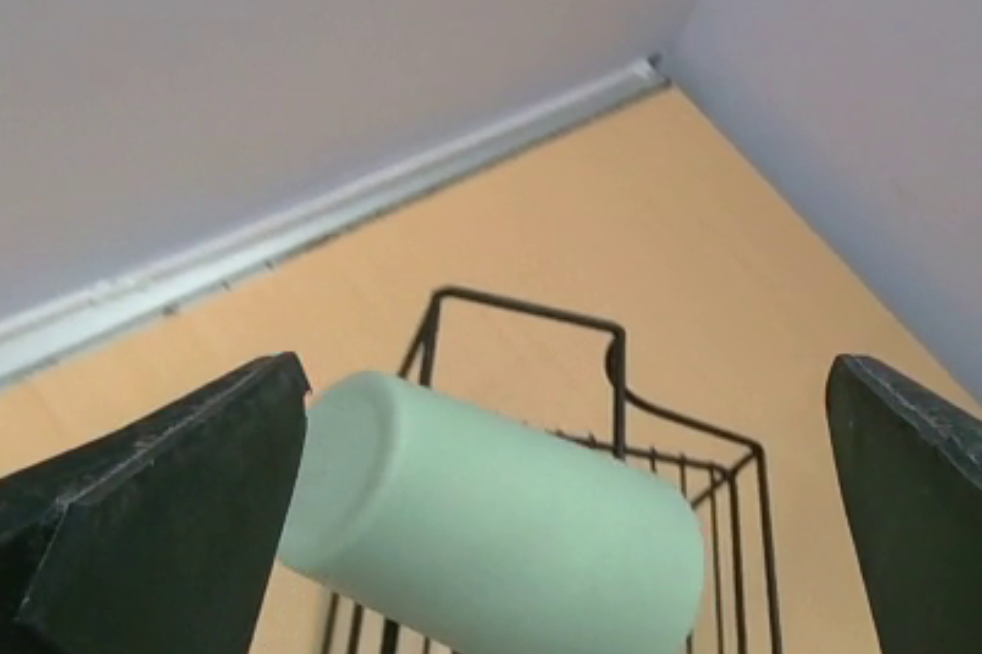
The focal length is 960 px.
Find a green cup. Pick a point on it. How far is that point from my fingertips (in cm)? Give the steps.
Where the fingertips would meet: at (565, 371), depth: about 14.9 cm
Green cup: at (494, 538), depth: about 28.4 cm
Forward = object depth - fingertip depth = 28.4 - 14.9 = 13.5 cm
Right of the fingertips: about -2.6 cm
Down from the fingertips: about 6.4 cm
Straight-line distance = sqrt(forward^2 + right^2 + down^2) = sqrt(13.5^2 + (-2.6)^2 + 6.4^2) = 15.2 cm
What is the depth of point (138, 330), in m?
0.594
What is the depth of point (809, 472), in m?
0.723
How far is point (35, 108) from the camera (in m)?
0.457
